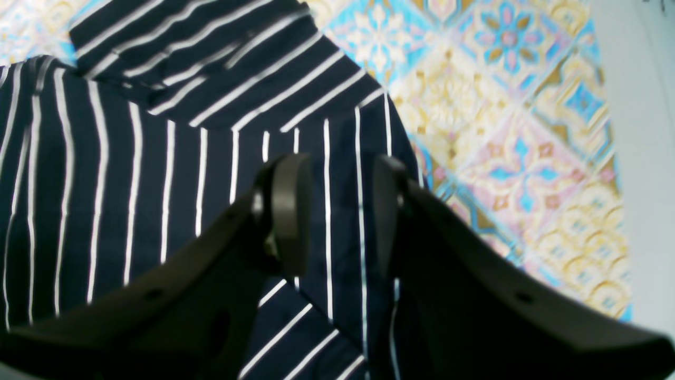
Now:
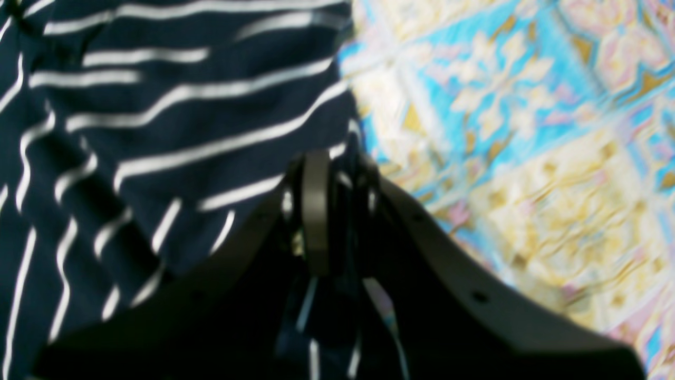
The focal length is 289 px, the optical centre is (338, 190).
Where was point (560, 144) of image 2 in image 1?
[423, 58]
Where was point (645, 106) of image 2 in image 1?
[464, 19]
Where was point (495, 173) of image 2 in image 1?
[393, 87]
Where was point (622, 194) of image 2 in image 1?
[466, 73]
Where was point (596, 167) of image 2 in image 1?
[447, 64]
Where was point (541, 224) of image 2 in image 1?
[427, 105]
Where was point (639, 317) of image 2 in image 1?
[497, 135]
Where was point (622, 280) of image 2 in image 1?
[481, 119]
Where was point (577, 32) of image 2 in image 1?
out of view
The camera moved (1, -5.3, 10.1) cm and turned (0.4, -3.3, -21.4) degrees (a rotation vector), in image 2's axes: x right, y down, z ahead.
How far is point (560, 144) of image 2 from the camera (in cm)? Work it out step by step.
Match in image 1: (423, 58)
Lens distortion: small
Without the rotation = (423, 58) rotated by (-0.4, 3.3, 21.4) degrees = (484, 101)
Shift in x = 484 - 560 = -76 px
Pixels from centre = 484 - 338 = 146 px
Depth = (focal length · move right - pixels from centre · move ahead) / shift = (289 · 1 - 146 · 10.1) / (-76) = (289 - 1474.6) / (-76) = -1185.6 / (-76) = 15.6 cm
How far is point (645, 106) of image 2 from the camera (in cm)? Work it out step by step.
Match in image 1: (464, 19)
Lens distortion: small
Without the rotation = (464, 19) rotated by (-0.4, 3.3, 21.4) degrees = (539, 79)
Shift in x = 539 - 645 = -106 px
Pixels from centre = 539 - 338 = 201 px
Depth = (focal length · move right - pixels from centre · move ahead) / shift = (289 · 1 - 201 · 10.1) / (-106) = (289 - 2030.1) / (-106) = -1741.1 / (-106) = 16.4 cm
